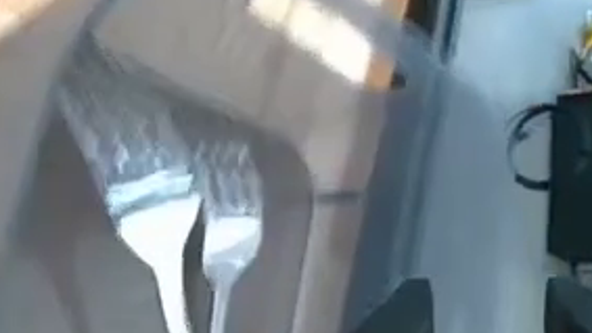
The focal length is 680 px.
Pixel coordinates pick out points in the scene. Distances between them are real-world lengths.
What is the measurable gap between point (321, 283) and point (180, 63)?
96mm

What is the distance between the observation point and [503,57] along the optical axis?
2.13m

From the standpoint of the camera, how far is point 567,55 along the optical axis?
2.50 meters

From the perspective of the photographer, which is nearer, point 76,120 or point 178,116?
point 76,120

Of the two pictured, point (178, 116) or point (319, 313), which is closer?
point (178, 116)

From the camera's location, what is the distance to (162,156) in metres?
0.18

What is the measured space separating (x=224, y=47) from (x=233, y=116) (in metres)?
0.02

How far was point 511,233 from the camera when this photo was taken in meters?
2.05

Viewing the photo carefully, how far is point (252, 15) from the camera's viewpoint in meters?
0.25

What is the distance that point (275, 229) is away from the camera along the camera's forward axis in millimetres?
249

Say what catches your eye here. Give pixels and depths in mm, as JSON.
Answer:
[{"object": "grey bin", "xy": [1, 204], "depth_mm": 184}]

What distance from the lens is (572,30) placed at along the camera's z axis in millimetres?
2553

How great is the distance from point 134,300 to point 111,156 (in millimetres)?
56

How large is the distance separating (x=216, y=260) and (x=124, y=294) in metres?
0.03

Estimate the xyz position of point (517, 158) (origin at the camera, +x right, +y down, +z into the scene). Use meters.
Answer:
(0.710, -0.028, 2.092)

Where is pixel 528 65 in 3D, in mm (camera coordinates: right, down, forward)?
(803, -351, 2259)

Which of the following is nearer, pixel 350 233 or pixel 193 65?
pixel 193 65

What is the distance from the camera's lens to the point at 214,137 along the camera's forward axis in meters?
0.23
